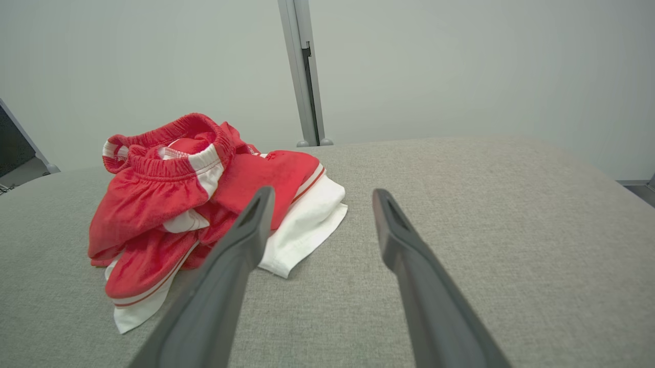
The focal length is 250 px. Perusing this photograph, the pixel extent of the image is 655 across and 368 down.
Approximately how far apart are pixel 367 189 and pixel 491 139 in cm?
24.7

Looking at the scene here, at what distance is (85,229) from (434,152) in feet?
1.589

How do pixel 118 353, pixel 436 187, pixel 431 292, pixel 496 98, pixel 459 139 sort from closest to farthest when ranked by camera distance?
1. pixel 431 292
2. pixel 118 353
3. pixel 436 187
4. pixel 459 139
5. pixel 496 98

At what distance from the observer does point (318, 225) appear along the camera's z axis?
25.2 centimetres

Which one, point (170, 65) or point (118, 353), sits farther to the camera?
point (170, 65)

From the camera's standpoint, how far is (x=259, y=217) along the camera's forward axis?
0.088 m

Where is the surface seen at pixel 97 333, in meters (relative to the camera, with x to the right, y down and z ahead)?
(-0.187, 0.124, 0.192)

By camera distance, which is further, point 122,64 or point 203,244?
point 122,64

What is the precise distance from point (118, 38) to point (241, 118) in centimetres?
36.3

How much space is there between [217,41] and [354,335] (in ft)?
2.270

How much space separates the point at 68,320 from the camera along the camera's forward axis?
0.203m

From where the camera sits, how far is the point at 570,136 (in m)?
0.646

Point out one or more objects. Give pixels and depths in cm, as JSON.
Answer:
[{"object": "garment", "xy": [164, 204], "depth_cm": 18.0}]

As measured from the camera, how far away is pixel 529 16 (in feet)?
1.698

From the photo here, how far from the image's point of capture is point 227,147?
20.6 cm

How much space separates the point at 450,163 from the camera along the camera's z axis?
340 mm

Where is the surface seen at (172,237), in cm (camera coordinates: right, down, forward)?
(-12.8, 4.6, 20.4)

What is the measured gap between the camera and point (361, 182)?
1.044ft
